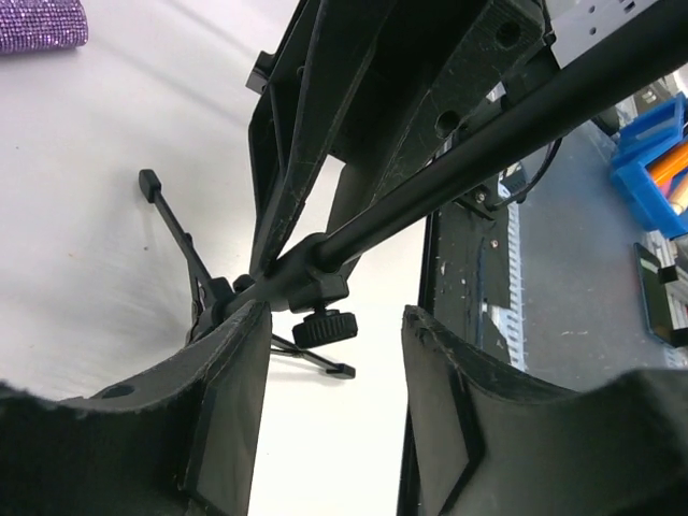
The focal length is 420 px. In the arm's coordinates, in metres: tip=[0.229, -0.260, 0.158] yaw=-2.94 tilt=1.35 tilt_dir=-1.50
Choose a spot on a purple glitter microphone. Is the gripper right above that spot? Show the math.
Purple glitter microphone: at (34, 26)
Spot straight below the gripper: (216, 374)
Gap right in the picture ≈ -0.140 m
Gap up in the picture ≈ 0.182 m
Picture right, in the arm's axes = (cos(yaw), sin(yaw)) = (cos(-2.94), sin(-2.94)) = (-0.980, -0.200)
Picture up, in the arm's axes = (-sin(yaw), cos(yaw)) = (0.200, -0.980)
Move = gap right * picture right + gap up * picture up = -0.140 * (-0.980, -0.200) + 0.182 * (0.200, -0.980) = (0.174, -0.150) m
New position = tip + move = (0.229, -0.260) + (0.174, -0.150) = (0.403, -0.410) m
Distance to move = sqrt(0.174^2 + (-0.150)^2) = 0.230 m
Lined up (within 0.02 m)? 0.230 >= 0.02, so no
